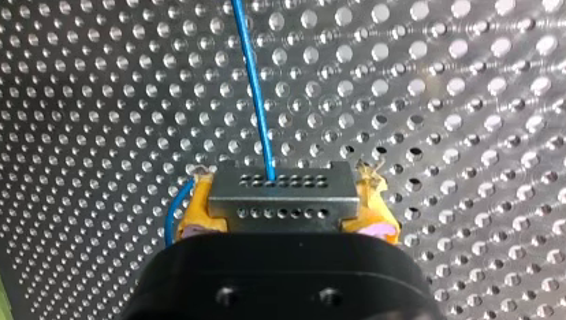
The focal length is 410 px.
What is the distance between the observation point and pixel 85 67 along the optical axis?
0.333 metres

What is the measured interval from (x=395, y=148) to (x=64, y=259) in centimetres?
35.9

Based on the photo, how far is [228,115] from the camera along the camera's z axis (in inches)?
11.96

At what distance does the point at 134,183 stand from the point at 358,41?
22.5cm

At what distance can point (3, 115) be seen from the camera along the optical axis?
1.271ft

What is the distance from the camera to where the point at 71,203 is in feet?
1.295

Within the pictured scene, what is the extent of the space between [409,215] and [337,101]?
0.093m

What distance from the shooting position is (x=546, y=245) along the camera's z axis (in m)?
0.255

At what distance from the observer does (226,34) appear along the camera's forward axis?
281mm

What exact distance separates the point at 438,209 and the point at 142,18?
0.802ft

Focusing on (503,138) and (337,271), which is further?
(503,138)

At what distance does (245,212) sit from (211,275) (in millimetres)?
46

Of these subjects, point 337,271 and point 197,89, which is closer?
point 337,271

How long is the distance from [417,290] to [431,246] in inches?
8.68

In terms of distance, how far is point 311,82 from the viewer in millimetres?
272

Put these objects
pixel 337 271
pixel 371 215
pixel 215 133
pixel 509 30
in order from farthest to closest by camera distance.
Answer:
1. pixel 215 133
2. pixel 509 30
3. pixel 371 215
4. pixel 337 271

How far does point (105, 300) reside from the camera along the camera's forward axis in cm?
43.4

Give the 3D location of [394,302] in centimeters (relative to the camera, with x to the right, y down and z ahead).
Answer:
(2.0, 2.6, 7.4)

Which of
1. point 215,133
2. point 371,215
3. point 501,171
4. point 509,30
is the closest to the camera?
point 371,215

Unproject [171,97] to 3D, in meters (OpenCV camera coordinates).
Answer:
(-0.084, -0.047, 0.314)

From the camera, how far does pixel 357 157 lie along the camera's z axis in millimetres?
279

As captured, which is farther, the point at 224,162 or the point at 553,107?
the point at 224,162

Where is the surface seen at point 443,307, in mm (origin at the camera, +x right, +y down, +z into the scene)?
(116, 106, 295)
